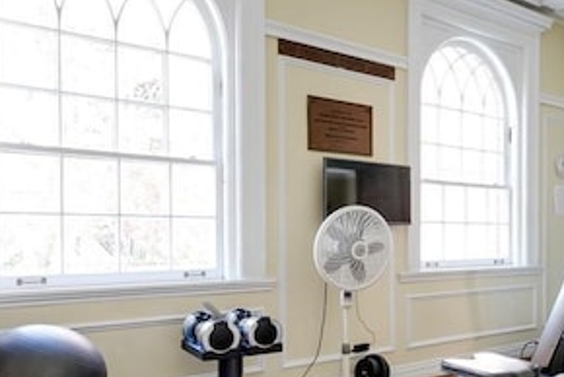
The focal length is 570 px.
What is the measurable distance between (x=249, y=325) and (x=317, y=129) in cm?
141

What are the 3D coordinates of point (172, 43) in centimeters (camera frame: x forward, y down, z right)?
(354, -81, -57)

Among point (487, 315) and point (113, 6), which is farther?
point (487, 315)

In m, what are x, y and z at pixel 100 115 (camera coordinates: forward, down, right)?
(3.34, -0.37, -0.90)

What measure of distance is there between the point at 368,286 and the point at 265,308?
66 cm

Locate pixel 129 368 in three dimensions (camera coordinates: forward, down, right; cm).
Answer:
(316, 95, -76)

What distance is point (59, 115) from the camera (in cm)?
324

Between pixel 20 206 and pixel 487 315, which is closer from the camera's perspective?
pixel 20 206

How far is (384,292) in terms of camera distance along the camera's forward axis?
390cm

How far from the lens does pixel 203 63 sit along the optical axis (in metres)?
3.59

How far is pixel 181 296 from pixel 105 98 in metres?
1.12

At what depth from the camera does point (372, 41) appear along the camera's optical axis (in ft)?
13.1

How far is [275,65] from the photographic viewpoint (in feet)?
12.0

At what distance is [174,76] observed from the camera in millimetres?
3530

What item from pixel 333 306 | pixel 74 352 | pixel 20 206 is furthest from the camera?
pixel 333 306

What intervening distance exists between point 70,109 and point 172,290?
105 centimetres

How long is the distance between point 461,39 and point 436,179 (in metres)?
1.17

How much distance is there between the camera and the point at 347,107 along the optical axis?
152 inches

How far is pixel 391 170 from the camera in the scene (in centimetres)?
394

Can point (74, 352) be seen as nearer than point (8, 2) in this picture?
Yes

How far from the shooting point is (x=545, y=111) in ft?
15.8

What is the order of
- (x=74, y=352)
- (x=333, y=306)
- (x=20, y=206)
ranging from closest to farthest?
(x=74, y=352) < (x=20, y=206) < (x=333, y=306)

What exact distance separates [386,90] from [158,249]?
6.12 ft
